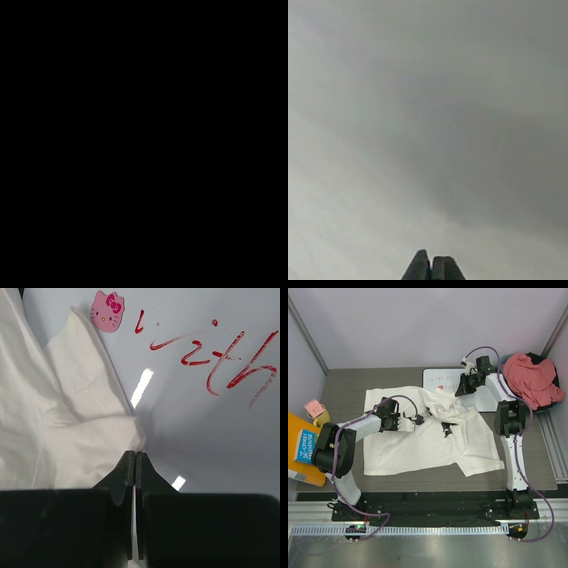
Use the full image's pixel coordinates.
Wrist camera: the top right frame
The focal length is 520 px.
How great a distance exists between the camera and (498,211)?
15.1 centimetres

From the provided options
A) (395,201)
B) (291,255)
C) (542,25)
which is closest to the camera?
(542,25)

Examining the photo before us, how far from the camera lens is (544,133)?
0.413ft

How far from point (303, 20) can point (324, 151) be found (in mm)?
49

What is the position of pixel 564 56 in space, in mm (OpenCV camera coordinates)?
(29, -18, 111)

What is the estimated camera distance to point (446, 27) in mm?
124

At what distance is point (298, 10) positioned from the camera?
0.147m

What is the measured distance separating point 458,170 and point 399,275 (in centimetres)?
7.4

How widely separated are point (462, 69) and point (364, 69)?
0.032 meters

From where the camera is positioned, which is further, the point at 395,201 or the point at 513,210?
the point at 395,201

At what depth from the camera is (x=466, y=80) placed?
0.426 ft

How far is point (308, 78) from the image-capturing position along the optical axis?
0.535ft

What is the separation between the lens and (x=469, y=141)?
141 millimetres

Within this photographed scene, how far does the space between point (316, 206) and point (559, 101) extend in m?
0.121

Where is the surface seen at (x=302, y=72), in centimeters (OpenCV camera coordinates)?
(-3.8, -2.0, 16.2)

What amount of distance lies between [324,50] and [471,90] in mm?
47

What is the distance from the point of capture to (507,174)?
0.140 m

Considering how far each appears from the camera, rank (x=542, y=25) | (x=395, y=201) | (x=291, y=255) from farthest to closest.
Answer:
(x=291, y=255) → (x=395, y=201) → (x=542, y=25)

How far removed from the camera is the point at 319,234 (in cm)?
22.1

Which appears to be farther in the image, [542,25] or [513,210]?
[513,210]

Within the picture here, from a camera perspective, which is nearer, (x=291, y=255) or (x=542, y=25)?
(x=542, y=25)

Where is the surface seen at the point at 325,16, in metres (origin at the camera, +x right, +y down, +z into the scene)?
(-0.027, -0.032, 0.143)
